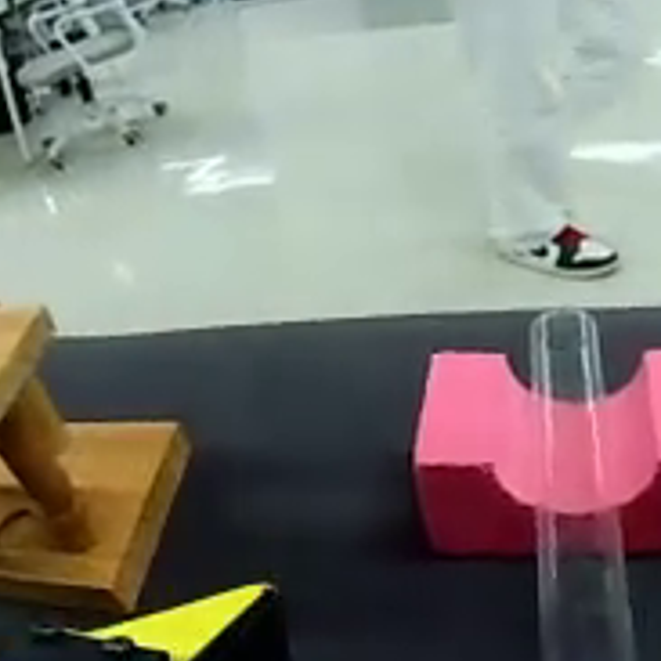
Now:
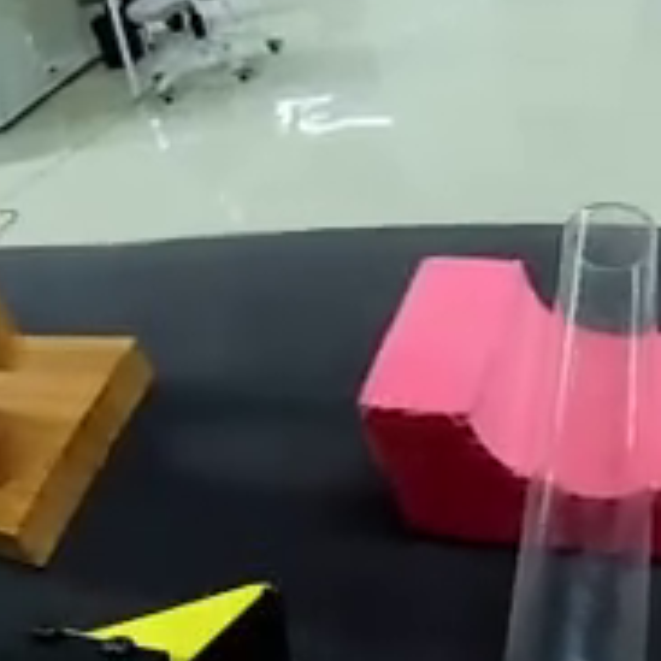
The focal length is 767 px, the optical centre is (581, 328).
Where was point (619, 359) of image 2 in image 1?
[583, 418]
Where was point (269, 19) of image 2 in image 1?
[153, 81]
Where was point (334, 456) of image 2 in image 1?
[366, 503]
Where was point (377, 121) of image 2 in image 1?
[265, 182]
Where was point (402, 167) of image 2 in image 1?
[292, 228]
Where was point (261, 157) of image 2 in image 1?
[153, 220]
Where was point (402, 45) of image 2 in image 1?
[285, 104]
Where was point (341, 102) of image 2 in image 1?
[228, 164]
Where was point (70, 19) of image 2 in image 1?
out of view
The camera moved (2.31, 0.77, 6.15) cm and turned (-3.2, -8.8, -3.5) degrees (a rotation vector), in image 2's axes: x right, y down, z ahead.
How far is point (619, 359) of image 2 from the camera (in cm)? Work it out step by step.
Match in image 1: (583, 418)
Lens distortion: small
Without the rotation = (583, 418) rotated by (3.2, 8.8, 3.5) degrees = (697, 379)
Disparity in x = 697 - 619 = 78 px
Pixels from centre = 697 - 581 = 116 px
Depth = (focal length * move right - pixels from centre * move ahead) / disparity = (767 * 2.31 - 116 * 6.15) / 78 = (1771.77 - 713.4) / 78 = 1058.37 / 78 = 13.6 cm
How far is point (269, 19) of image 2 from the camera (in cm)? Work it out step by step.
Match in image 1: (153, 81)
Lens distortion: too large to triangulate
Estimated depth: about 326.3 cm
